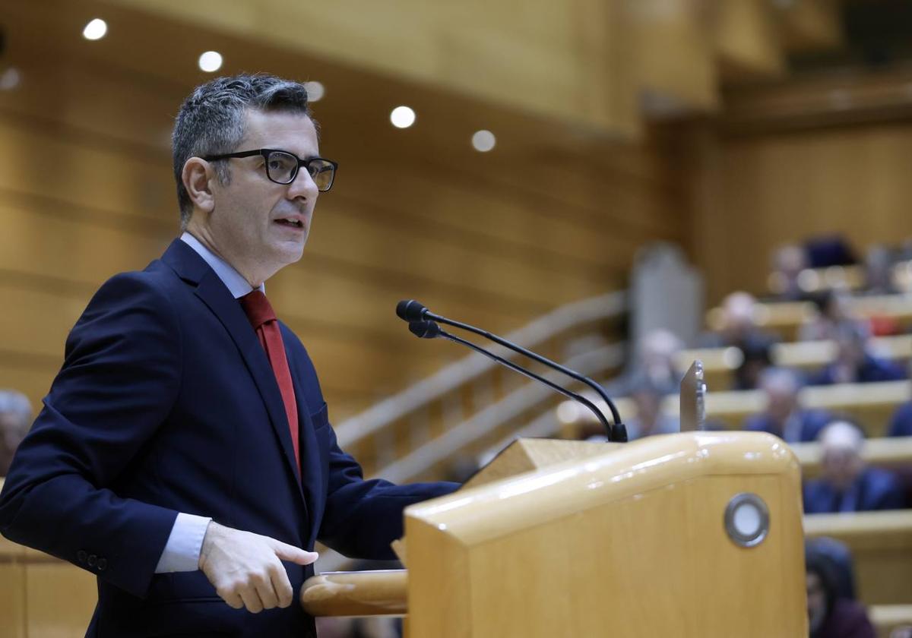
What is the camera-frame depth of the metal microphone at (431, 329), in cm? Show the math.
Edge pixels: (398, 302), (626, 427)
Physical size across the line of sight ≈ 30.4 cm
Size in the image = √((626 - 398)² + (427 - 302)²) = 260 px
Focal length ≈ 2640 px
Distance from the camera = focal length · physical size / size in the image = 2640 · 30.4 / 260 = 308.7 cm
